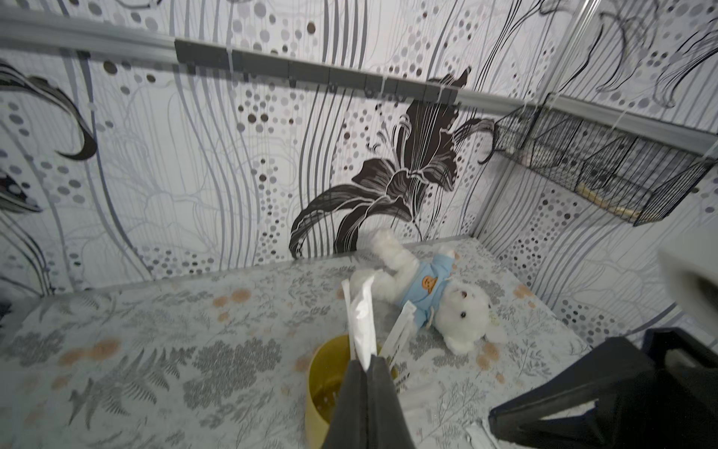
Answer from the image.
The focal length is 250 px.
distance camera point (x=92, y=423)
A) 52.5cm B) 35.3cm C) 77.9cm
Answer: B
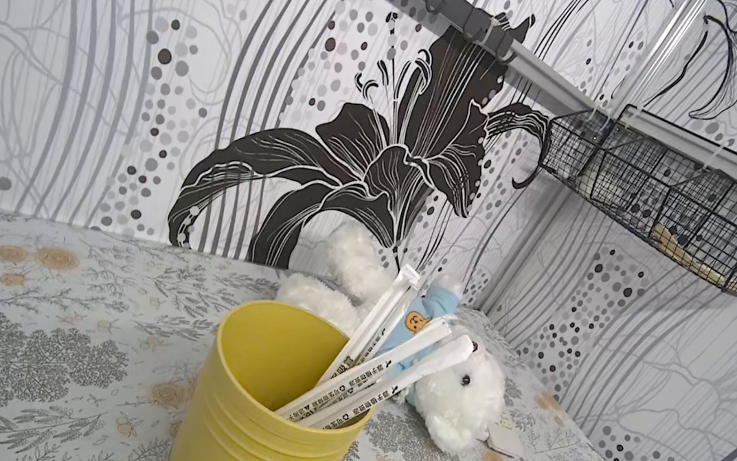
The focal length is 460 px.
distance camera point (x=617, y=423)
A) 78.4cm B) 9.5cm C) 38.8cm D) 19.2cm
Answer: A
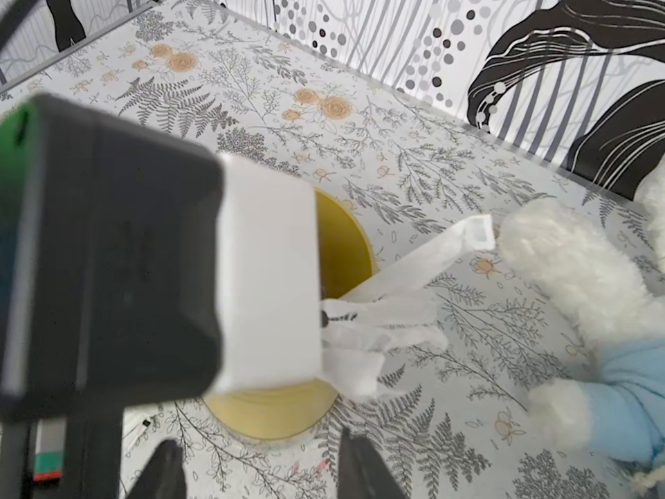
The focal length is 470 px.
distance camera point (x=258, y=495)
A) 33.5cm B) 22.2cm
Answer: A
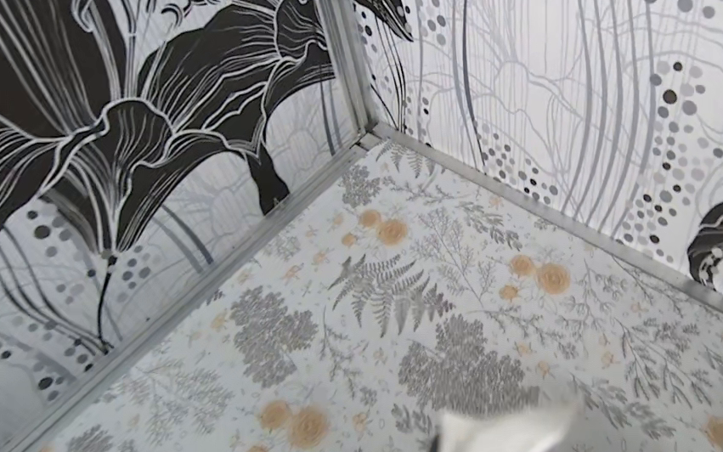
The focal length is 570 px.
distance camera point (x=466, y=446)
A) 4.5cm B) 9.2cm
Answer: B
